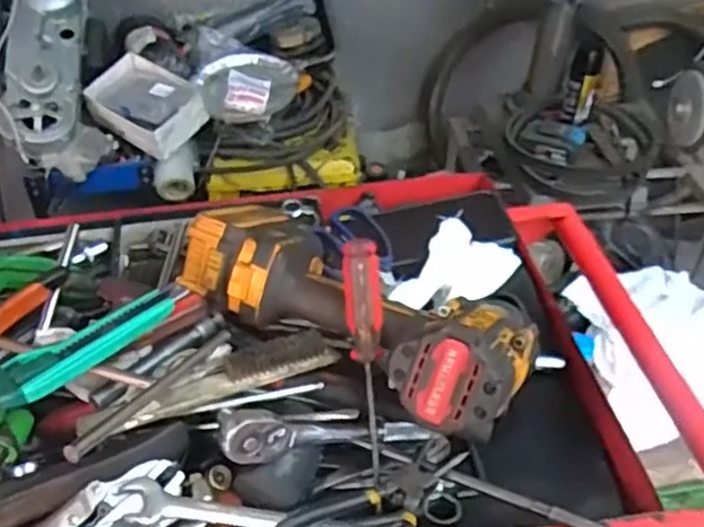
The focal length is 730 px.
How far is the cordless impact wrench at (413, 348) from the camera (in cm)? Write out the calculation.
Opposite edges: (187, 231), (526, 382)
Physical size across the view ≈ 28.0 cm
Size in pixels = sqrt((526 - 187)^2 + (382 - 231)^2) = 371 px
Distance from the camera = focal length * physical size / size in pixels = 730 * 28.0 / 371 = 55.1 cm
